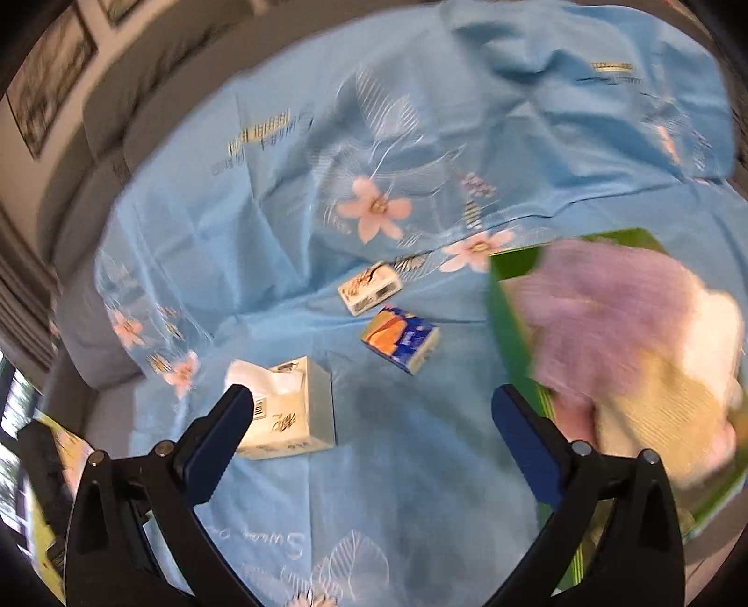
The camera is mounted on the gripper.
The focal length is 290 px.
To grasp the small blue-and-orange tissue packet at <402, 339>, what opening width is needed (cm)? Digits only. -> 7.0
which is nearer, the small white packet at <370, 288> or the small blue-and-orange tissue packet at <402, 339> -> small blue-and-orange tissue packet
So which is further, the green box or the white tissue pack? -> white tissue pack
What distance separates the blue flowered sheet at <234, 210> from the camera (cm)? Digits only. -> 34.5
